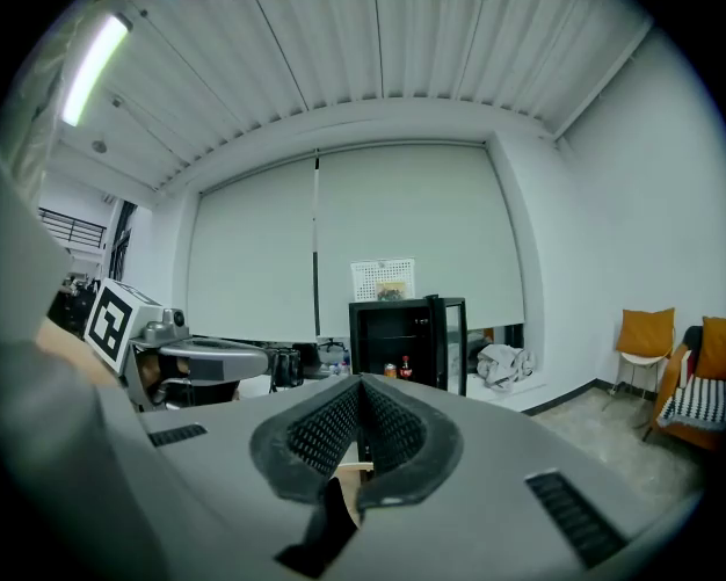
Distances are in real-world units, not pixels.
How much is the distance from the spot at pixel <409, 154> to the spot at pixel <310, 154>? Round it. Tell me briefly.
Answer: Roughly 1.0 meters in a straight line.
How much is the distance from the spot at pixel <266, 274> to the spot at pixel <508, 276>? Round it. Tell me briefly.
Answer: Roughly 2.1 meters in a straight line.
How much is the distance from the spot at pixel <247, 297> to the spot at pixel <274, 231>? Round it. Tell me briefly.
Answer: Roughly 0.7 meters in a straight line.
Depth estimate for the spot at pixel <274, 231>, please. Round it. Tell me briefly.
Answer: 1.5 meters or so.
